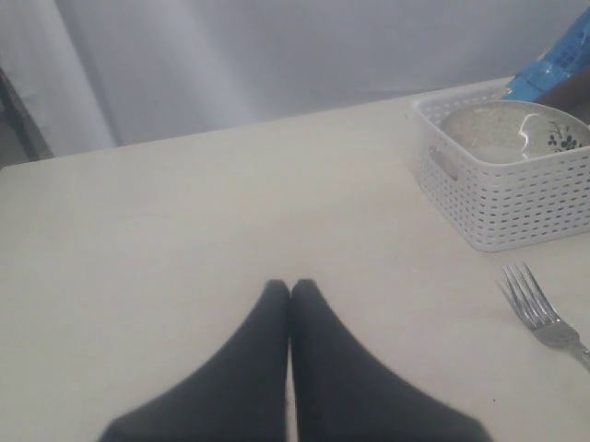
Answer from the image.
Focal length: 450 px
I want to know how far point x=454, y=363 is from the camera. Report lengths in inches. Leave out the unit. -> 12.6
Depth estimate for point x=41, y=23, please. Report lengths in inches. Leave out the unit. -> 25.3
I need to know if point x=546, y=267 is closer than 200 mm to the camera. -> No
